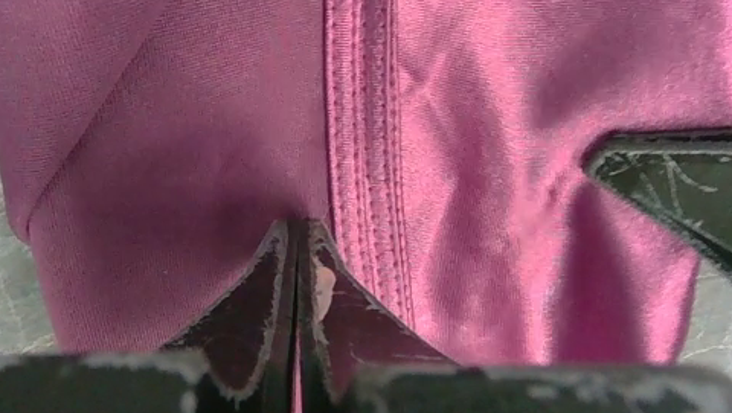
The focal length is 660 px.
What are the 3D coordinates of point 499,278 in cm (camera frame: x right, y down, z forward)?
(3.4, 1.8, 17.7)

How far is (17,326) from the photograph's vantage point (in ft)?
0.45

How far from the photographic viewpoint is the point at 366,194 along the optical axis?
15.4 cm

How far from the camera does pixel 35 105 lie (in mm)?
115

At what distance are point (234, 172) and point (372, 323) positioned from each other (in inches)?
2.43

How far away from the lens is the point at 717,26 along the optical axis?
0.15 meters

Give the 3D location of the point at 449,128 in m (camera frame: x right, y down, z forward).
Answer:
(0.020, -0.019, 0.160)

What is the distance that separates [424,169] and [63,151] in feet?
0.27

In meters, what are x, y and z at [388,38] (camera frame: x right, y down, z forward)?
(0.005, -0.037, 0.143)

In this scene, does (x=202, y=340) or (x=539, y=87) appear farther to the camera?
(x=539, y=87)

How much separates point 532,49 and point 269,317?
100mm

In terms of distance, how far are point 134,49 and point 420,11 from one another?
6.3cm

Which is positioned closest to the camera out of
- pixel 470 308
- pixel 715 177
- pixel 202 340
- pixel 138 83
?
pixel 202 340

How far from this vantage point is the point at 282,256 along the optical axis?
0.388 ft

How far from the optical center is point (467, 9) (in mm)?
150

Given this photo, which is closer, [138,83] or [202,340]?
[202,340]

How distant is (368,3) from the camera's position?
0.14m

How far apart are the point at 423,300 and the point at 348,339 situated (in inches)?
3.55

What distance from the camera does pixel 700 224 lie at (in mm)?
162

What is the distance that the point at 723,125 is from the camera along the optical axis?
0.15m

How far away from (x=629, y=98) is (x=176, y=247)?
0.11 metres

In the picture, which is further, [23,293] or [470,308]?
[470,308]

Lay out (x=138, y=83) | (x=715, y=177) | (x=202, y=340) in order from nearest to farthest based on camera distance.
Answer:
(x=202, y=340) → (x=138, y=83) → (x=715, y=177)
